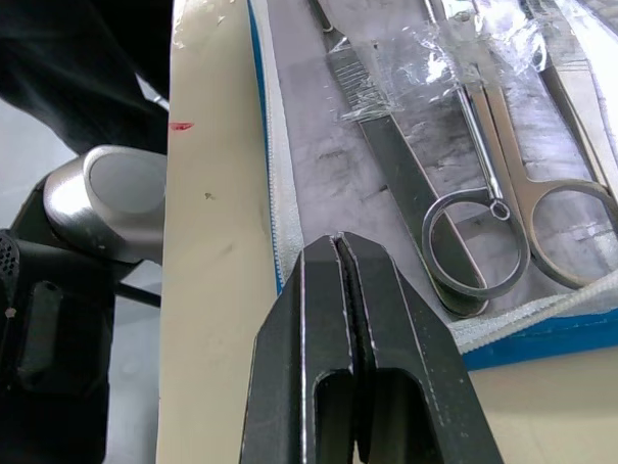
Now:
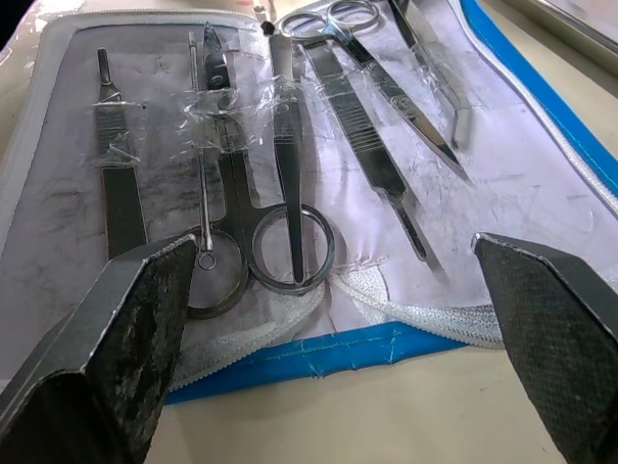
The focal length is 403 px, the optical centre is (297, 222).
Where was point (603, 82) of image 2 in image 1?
out of view
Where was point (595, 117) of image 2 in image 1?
out of view
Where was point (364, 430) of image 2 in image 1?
out of view
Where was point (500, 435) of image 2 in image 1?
out of view
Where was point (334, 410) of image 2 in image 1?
out of view
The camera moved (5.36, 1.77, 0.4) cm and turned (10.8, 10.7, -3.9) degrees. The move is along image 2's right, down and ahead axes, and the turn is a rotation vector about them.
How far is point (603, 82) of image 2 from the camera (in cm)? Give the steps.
Match in image 1: out of view, so can't triangulate
Depth by eye ≈ 16.0 cm
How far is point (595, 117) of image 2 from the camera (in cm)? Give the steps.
Match in image 1: out of view, so can't triangulate
Depth by eye ≈ 14.2 cm
